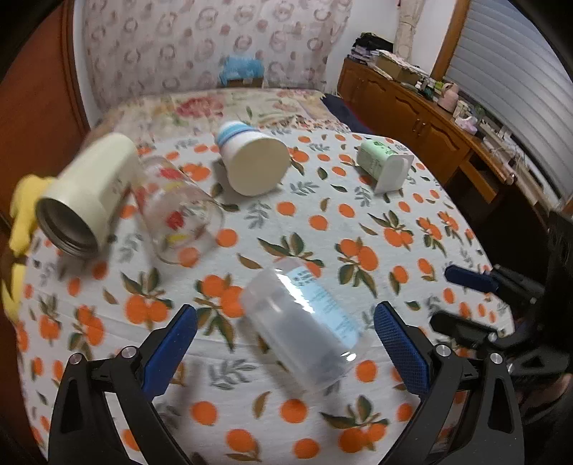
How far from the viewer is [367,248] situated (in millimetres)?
225

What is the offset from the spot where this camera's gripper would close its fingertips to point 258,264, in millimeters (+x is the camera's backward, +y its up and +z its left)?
(-66, 16, 25)

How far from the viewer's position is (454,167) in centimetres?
96.5

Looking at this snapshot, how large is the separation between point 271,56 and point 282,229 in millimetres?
2032

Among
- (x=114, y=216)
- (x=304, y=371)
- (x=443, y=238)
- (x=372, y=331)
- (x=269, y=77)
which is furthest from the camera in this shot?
(x=269, y=77)

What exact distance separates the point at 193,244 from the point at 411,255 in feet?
0.78

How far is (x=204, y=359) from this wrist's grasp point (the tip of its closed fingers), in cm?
8.4

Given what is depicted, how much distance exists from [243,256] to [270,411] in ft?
0.45

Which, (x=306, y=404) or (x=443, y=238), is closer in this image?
(x=306, y=404)

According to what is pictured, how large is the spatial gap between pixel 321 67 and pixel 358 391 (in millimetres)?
2303

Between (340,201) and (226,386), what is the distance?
0.23 metres

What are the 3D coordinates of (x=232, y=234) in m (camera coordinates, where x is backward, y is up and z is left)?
(-0.210, 0.008, 0.052)

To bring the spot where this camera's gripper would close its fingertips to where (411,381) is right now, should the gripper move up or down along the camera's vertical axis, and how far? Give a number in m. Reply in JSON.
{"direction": "down", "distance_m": 0.019}

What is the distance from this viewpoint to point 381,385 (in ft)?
0.48

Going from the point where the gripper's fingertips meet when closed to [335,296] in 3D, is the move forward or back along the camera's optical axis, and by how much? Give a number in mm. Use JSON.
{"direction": "forward", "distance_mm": 60}

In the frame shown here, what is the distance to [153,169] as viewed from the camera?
16.8 cm

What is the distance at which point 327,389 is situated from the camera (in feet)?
0.47

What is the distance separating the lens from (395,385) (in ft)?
0.49

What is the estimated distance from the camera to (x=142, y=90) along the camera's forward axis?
127.6 cm

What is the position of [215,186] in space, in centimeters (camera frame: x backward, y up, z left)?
(-24.2, 6.7, 8.2)

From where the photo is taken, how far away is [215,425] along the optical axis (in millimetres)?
115

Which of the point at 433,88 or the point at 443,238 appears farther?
the point at 433,88

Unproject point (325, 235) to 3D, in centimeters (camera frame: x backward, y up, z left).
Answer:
(-22.6, 0.9, -4.1)

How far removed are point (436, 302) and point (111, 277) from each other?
34.3cm

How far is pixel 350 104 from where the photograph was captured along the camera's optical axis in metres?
1.75

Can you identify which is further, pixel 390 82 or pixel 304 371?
pixel 390 82

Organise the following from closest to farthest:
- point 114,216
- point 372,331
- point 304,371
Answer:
point 304,371 < point 372,331 < point 114,216
